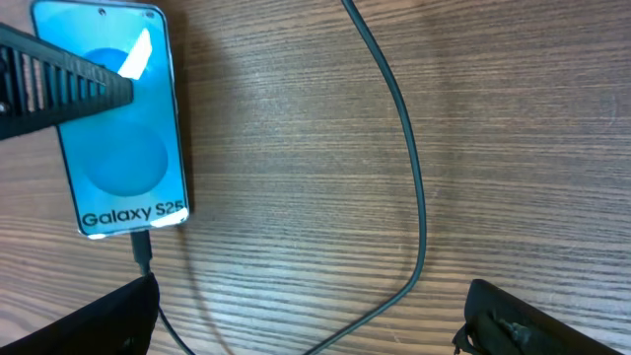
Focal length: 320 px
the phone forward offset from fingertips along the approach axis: 119 millimeters.
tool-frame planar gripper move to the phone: Left 122 millimeters / up 3 millimeters.
